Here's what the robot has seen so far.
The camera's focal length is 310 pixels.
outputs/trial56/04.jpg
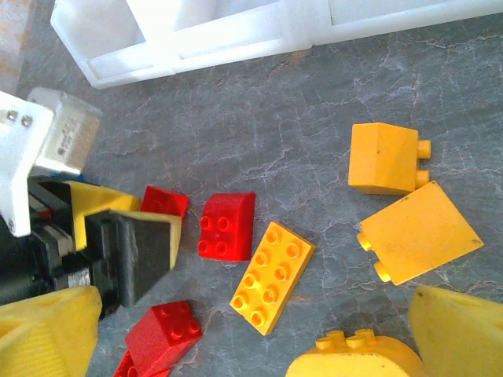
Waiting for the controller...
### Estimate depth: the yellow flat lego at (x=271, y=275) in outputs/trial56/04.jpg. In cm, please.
19.0 centimeters.

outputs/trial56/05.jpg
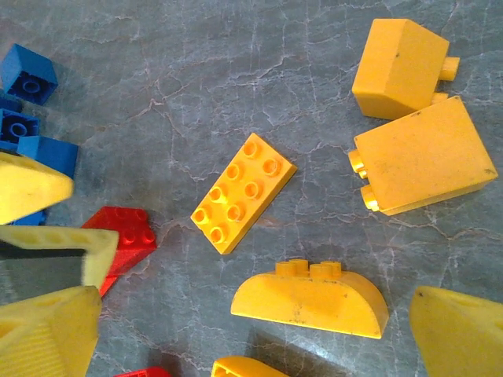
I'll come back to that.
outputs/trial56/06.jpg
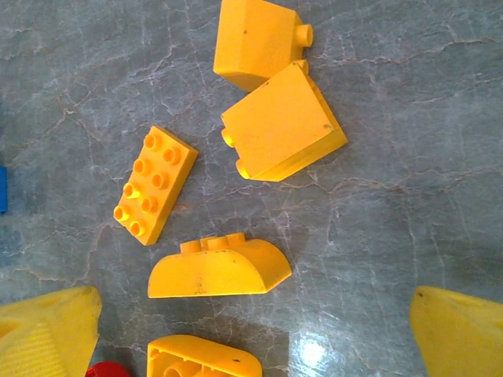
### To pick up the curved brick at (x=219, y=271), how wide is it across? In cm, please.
2.5 centimeters.

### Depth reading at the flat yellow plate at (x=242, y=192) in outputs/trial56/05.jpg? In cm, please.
16.9 centimeters.

